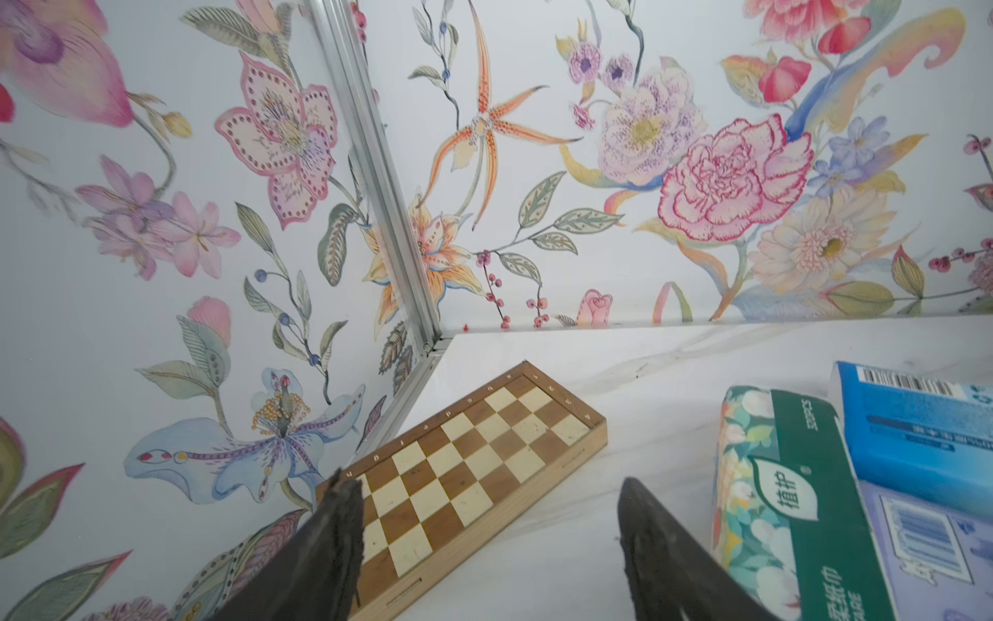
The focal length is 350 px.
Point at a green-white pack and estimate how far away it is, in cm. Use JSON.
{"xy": [791, 501], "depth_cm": 16.3}
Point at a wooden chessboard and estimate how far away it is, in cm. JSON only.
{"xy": [472, 457], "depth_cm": 30.0}
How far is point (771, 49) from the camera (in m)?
0.36
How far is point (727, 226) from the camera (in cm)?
43.4
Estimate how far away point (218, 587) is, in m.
0.29
